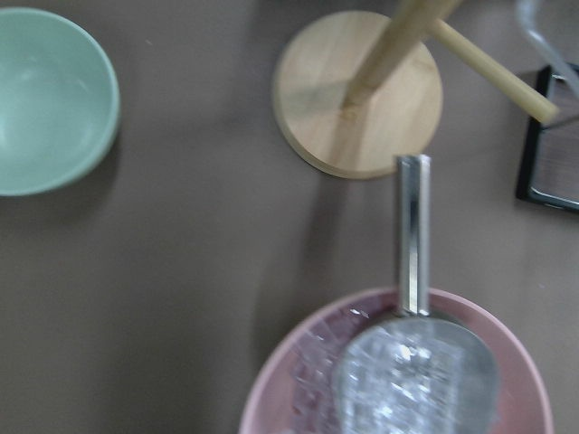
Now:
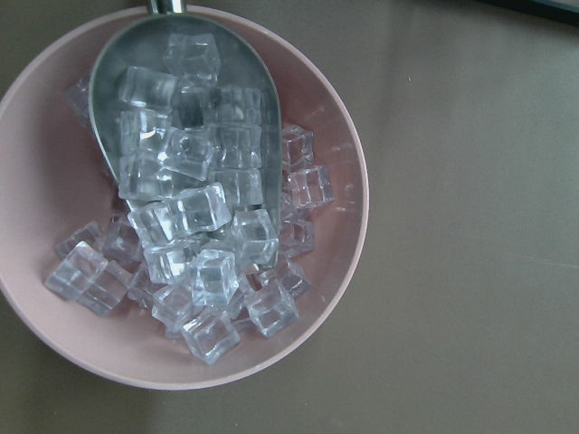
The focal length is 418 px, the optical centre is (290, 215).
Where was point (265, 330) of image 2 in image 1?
out of view
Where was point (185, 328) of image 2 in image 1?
out of view
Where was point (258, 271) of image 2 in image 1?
out of view
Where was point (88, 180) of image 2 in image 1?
[285, 389]
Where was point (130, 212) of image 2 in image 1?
out of view
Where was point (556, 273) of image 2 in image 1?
out of view
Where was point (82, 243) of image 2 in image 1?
out of view
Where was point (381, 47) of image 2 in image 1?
[519, 259]
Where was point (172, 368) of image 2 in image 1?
out of view
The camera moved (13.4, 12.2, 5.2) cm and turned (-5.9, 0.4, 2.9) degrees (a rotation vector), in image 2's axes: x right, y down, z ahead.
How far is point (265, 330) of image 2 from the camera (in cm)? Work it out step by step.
Match in image 1: out of view, so can't triangulate
Estimated depth: about 24.5 cm
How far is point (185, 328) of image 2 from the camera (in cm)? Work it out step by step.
Match in image 1: out of view, so can't triangulate
Estimated depth: about 24.0 cm
